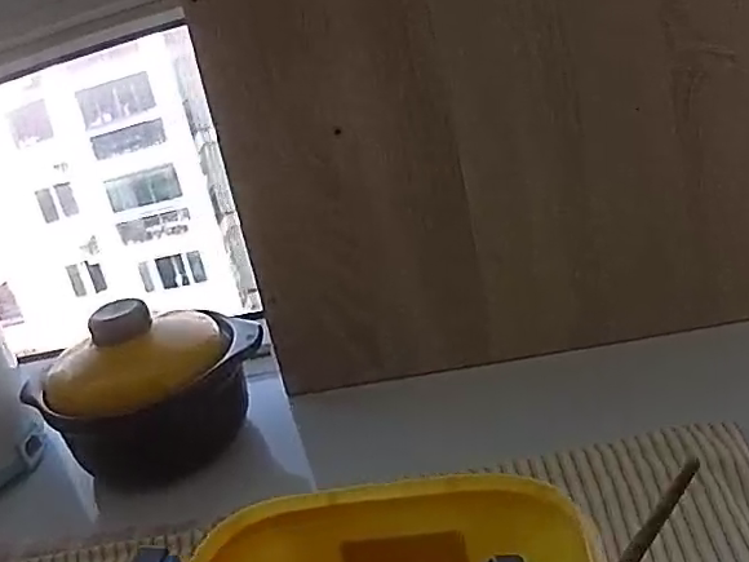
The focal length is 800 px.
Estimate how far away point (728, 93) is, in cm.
51.8
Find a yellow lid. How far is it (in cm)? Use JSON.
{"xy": [136, 354], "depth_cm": 57.5}
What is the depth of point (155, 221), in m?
0.729
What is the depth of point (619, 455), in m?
0.481
